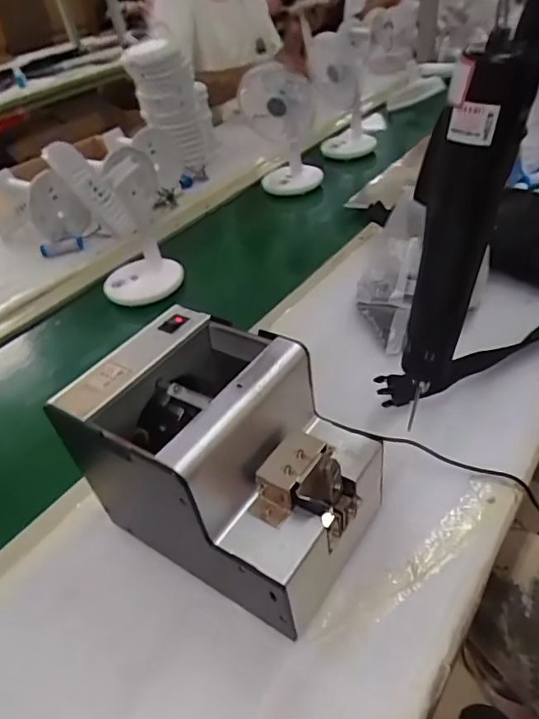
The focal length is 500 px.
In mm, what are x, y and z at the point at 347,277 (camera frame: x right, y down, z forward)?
(97, -99, 629)

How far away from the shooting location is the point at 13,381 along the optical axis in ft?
2.061

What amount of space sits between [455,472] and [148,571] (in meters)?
0.253

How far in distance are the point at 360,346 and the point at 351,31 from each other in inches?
62.94

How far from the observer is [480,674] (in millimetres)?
576

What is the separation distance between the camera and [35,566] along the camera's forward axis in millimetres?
382

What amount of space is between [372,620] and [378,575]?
0.032 meters

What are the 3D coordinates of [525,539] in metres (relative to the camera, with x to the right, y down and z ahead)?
(0.281, 0.197, 0.531)

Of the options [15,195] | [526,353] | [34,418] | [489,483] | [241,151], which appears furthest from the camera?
[241,151]

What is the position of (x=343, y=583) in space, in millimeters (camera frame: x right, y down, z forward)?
(52, 157, 339)

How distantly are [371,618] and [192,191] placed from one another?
2.936ft

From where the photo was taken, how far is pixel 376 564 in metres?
0.347

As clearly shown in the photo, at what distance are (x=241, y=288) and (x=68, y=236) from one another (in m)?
0.352

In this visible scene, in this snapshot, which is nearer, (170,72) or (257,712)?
(257,712)

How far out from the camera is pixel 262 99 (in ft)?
3.074

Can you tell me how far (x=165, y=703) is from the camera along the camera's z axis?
0.289m

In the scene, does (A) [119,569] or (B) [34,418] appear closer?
(A) [119,569]

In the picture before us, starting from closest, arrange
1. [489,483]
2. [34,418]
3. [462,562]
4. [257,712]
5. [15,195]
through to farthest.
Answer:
[257,712], [462,562], [489,483], [34,418], [15,195]

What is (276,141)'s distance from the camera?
0.966m

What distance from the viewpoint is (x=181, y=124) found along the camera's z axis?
41.87 inches

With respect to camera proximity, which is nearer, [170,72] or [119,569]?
[119,569]

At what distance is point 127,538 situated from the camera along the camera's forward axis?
38.7cm

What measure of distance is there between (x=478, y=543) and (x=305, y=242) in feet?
2.512
